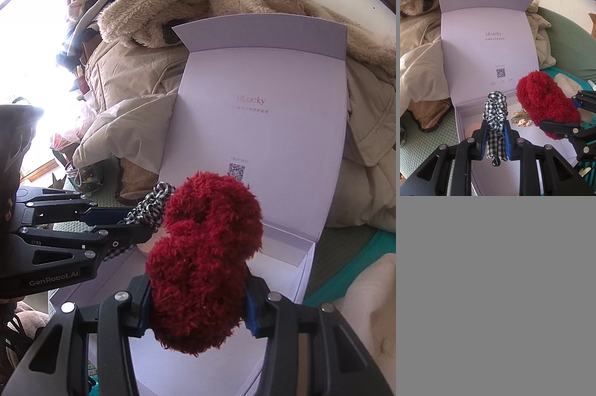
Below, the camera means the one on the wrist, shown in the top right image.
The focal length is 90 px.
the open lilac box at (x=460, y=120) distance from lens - 18.7 centimetres.
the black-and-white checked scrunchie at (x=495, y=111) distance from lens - 11.9 centimetres.
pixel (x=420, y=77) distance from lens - 10.0 centimetres.
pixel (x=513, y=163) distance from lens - 15.8 centimetres.
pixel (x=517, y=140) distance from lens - 8.0 centimetres.
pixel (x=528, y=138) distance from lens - 19.6 centimetres.
